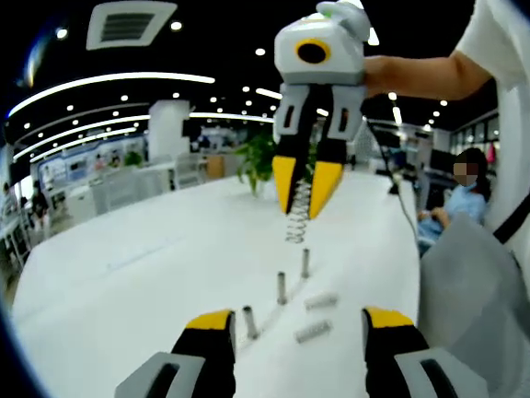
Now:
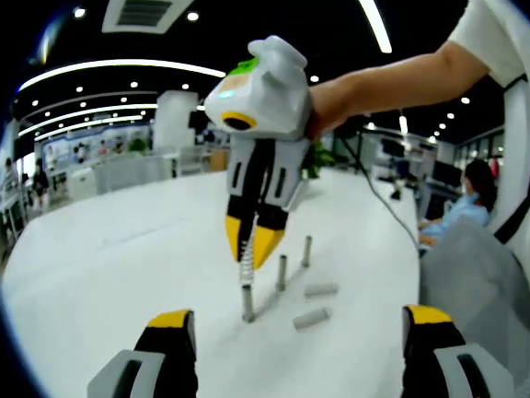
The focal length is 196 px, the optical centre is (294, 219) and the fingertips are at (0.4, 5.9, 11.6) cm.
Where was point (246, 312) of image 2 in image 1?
[249, 331]
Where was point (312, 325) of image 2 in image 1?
[314, 338]
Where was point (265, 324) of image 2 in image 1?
[268, 340]
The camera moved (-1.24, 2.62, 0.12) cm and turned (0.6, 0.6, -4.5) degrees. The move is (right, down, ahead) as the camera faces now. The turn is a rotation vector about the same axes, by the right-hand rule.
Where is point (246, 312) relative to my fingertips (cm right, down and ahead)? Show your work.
In image 1: (249, 331)
Lens distortion: too large to triangulate
Depth ≈ 21.2 cm
Right of the camera ≈ -5.9 cm
Down from the camera ≈ 11.2 cm
From the fingertips = (right, down, depth) − fingertips = (-5.9, 11.2, 21.2) − (0.4, 5.9, 11.6) = (-6.3, 5.3, 9.6) cm
Would the fingertips close on that exact spot? no
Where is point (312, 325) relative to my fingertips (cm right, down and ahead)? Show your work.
In image 1: (314, 338)
Lens distortion: too large to triangulate
Depth ≈ 22.4 cm
Right of the camera ≈ 2.3 cm
Down from the camera ≈ 13.6 cm
From the fingertips = (right, down, depth) − fingertips = (2.3, 13.6, 22.4) − (0.4, 5.9, 11.6) = (1.9, 7.7, 10.8) cm
Would the fingertips close on that exact spot? no
